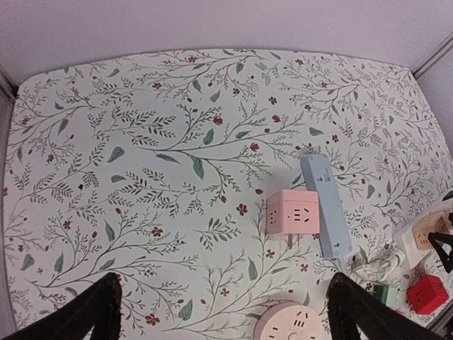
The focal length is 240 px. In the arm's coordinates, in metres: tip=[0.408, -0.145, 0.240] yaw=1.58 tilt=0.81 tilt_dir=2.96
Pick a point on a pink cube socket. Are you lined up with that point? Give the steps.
Pink cube socket: pixel (293, 209)
Where the gripper would land if lowered vertically: (192, 264)
Error right in the image ≈ 0.126 m
Error up in the image ≈ 0.071 m
Image right, in the arm's axes = (cos(yaw), sin(yaw)) = (cos(1.58), sin(1.58)) = (-0.009, 1.000)
Image up, in the arm's axes = (-sin(yaw), cos(yaw)) = (-1.000, -0.009)
Move = error right × image right + error up × image up = 0.126 × (-0.009, 1.000) + 0.071 × (-1.000, -0.009) = (-0.072, 0.125) m
New position = tip + move = (0.408, -0.145) + (-0.072, 0.125) = (0.336, -0.020) m
Distance to move = √((-0.072)² + 0.125²) = 0.144 m
Lined up (within 0.02 m)? 0.144 ≥ 0.02, so no
